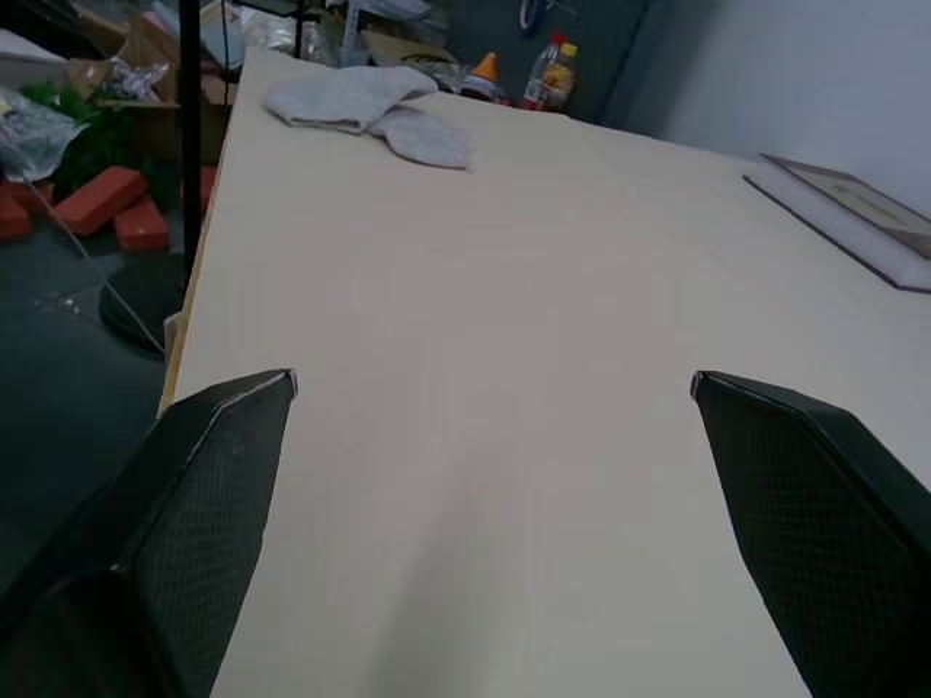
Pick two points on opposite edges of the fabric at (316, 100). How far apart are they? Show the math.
True size ≈ 12.9 cm
Opposite edges: (264, 100), (406, 100)
Apparent size = 406 - 264 = 142 px
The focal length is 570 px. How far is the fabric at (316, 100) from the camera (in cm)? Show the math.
Distance = focal length × true size / apparent size = 570 × 12.9 / 142 = 51.8 cm
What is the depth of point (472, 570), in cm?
18.0
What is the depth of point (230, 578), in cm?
7.2
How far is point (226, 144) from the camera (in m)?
0.415
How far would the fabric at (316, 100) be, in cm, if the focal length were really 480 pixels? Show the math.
Distance = focal length × true size / apparent size = 480 × 12.9 / 142 = 43.6 cm
